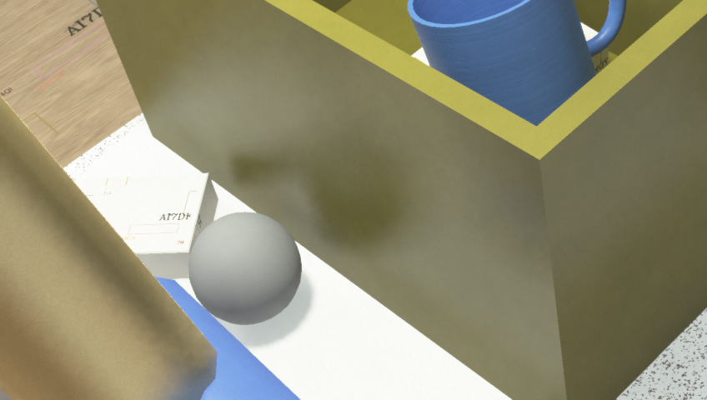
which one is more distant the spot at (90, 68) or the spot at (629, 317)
The spot at (90, 68)
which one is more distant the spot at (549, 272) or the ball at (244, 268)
The ball at (244, 268)
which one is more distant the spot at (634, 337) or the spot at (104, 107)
The spot at (104, 107)
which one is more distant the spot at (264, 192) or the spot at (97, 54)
The spot at (97, 54)
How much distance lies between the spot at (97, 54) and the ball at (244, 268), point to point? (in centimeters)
Roughly 138.3 centimeters
